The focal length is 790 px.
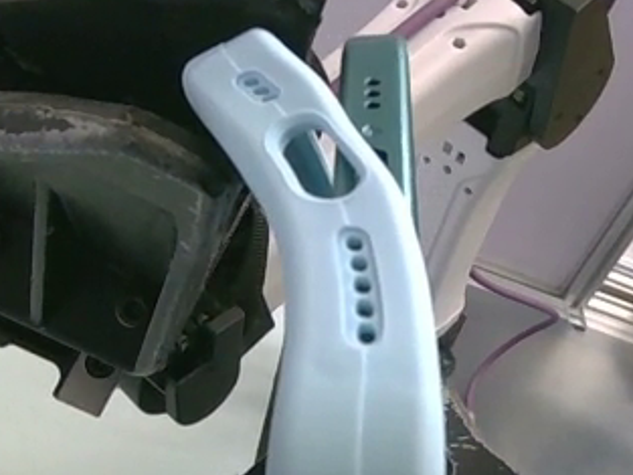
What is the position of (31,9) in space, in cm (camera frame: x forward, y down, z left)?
(13.6, -3.7, 4.6)

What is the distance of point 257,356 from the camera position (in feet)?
2.371

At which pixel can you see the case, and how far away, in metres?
(354, 378), 0.061 metres

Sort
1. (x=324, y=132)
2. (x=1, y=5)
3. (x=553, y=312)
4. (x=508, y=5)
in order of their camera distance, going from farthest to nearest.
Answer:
(x=553, y=312) → (x=508, y=5) → (x=1, y=5) → (x=324, y=132)

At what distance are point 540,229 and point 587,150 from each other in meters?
0.116

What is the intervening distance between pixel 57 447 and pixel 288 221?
564mm

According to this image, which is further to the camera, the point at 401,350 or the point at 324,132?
the point at 324,132

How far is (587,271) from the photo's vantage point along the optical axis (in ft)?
3.076

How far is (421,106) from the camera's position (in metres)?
0.350

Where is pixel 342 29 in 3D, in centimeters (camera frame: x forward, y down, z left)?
(83.2, -21.7, -2.9)

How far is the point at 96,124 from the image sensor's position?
0.130 meters

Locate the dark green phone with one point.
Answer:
(379,96)

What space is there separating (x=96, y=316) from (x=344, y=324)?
0.103m

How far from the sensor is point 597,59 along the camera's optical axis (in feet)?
1.334

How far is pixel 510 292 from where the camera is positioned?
92.3 centimetres

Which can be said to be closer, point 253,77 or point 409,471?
point 409,471

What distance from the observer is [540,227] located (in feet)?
3.057

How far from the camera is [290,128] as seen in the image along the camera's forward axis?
8.7 centimetres

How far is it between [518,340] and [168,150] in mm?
786
